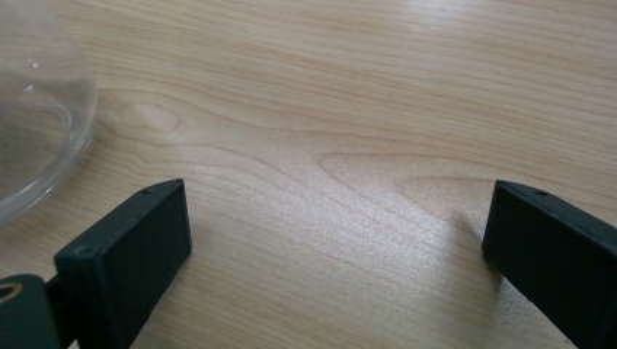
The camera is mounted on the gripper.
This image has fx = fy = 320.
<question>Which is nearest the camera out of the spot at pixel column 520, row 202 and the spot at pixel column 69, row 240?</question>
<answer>spot at pixel column 520, row 202</answer>
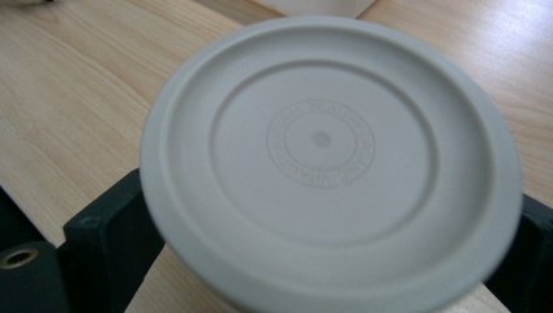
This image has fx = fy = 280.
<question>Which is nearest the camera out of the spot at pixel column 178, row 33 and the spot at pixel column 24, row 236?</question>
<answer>spot at pixel column 24, row 236</answer>
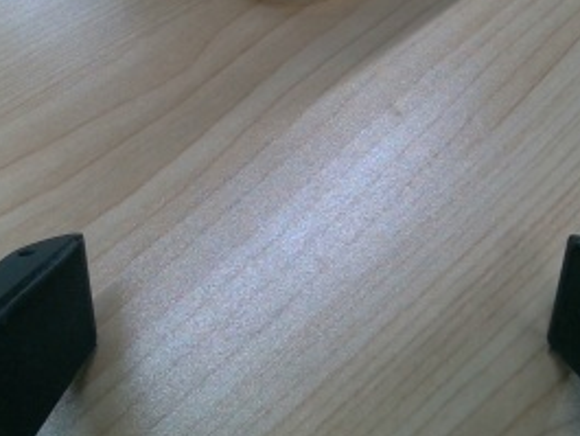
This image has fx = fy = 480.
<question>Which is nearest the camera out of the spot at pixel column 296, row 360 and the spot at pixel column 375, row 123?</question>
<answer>spot at pixel column 296, row 360</answer>
